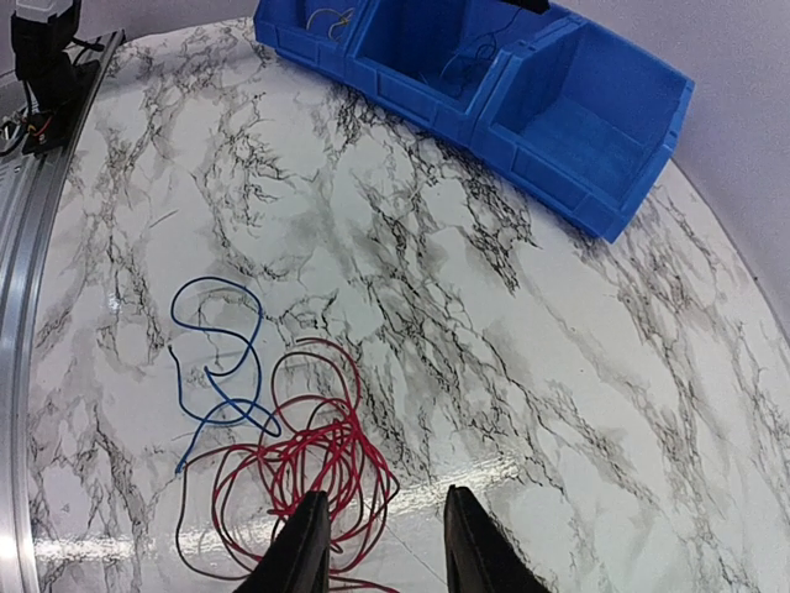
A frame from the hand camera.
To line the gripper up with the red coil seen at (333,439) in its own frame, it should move 3.1 cm left and 10.1 cm down.
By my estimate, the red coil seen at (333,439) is 24.8 cm from the camera.
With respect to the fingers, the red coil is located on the left.
